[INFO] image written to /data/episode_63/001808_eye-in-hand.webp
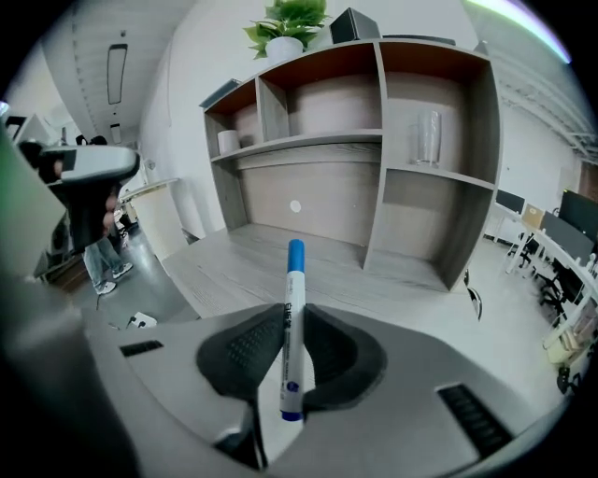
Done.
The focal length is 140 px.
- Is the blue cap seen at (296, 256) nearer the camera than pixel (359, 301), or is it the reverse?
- The blue cap seen at (296, 256) is closer to the camera.
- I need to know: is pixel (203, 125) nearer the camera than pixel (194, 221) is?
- yep
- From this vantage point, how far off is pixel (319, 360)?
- It's 0.077 m away.
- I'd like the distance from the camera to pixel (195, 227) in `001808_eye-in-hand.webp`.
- It's roughly 1.311 m from the lens.
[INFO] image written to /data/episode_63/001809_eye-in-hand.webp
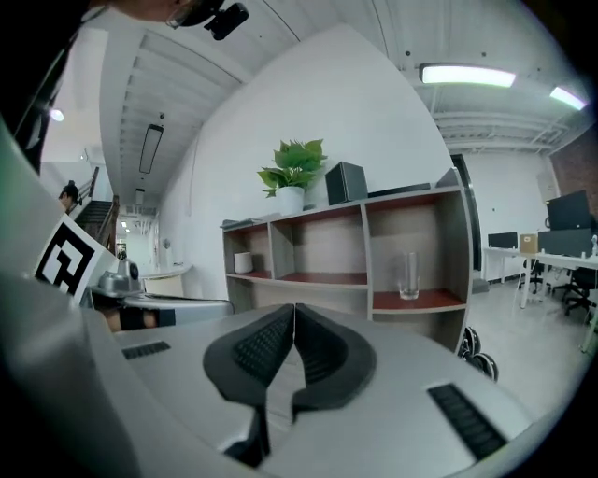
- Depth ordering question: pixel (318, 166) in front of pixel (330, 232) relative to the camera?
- yep
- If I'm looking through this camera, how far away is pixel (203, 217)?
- It's 1.101 m away.
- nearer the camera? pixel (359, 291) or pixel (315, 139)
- Pixel (359, 291), it seems.
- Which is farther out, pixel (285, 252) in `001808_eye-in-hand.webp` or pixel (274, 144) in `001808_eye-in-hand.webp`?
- The farther one is pixel (285, 252) in `001808_eye-in-hand.webp`.
